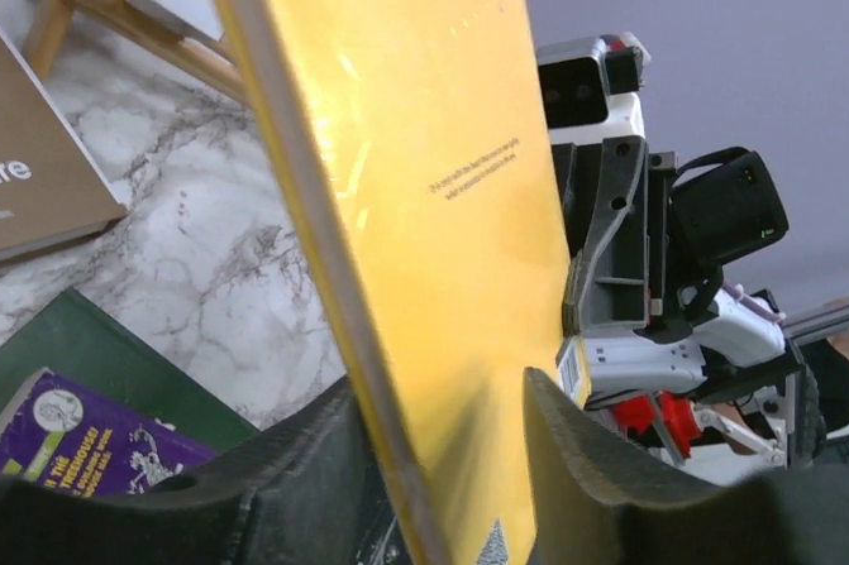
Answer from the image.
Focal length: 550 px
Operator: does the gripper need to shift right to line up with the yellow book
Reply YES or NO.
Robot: NO.
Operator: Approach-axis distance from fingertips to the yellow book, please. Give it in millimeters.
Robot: Still 39 millimeters.
